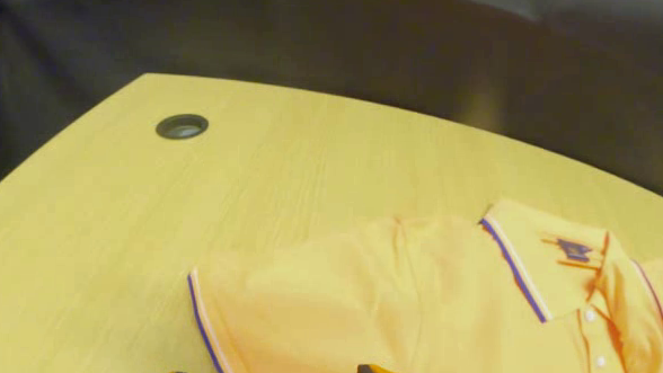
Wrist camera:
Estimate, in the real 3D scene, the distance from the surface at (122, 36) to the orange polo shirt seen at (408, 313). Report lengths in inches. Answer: about 22.3 in
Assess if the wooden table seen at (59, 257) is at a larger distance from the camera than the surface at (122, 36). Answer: nope
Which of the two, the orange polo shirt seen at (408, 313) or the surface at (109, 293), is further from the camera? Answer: the orange polo shirt seen at (408, 313)
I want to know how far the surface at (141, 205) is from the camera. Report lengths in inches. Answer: about 9.7 in
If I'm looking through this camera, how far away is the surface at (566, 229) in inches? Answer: about 12.3 in
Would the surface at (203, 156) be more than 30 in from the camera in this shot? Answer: nope
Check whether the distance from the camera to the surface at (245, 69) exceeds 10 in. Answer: yep
